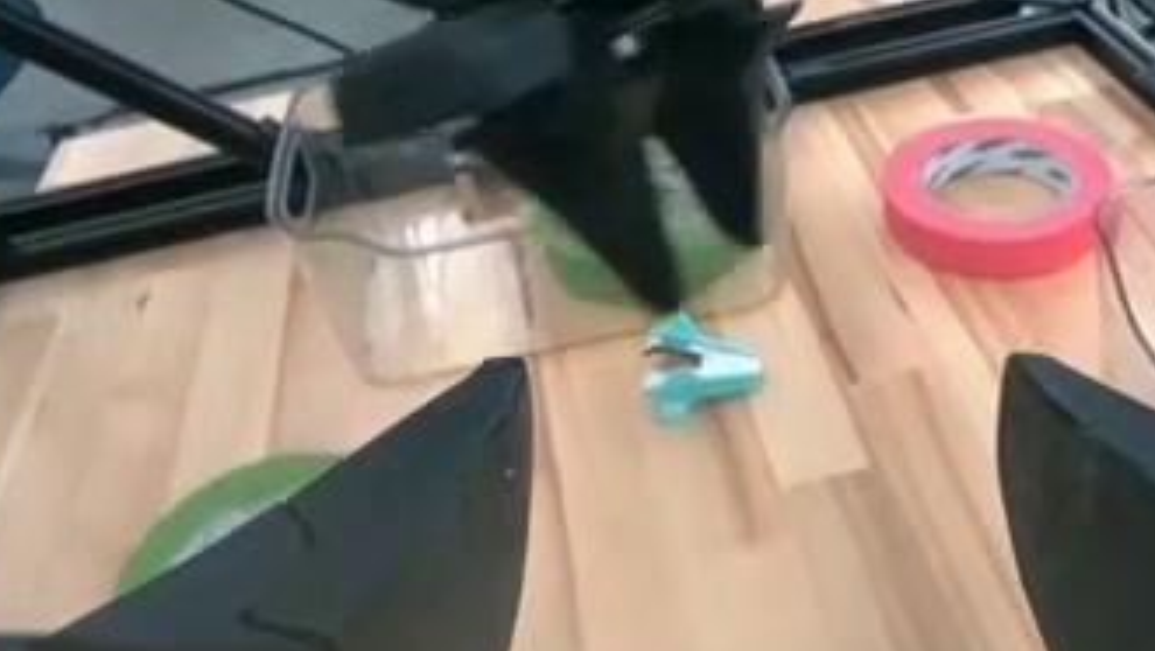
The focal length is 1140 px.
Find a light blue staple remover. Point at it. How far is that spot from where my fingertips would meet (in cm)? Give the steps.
Where the fingertips would meet: at (778, 403), depth ≈ 10.9 cm
Light blue staple remover: at (705, 365), depth ≈ 53.5 cm
Forward = object depth - fingertip depth = 53.5 - 10.9 = 42.6 cm
Right of the fingertips ≈ 0.7 cm
Down from the fingertips ≈ 5.5 cm
Distance = √(forward² + right² + down²) = √(42.6² + 0.7² + 5.5²) = 43.0 cm
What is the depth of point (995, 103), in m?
0.72
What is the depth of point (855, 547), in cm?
45.9
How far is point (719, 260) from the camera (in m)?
0.59
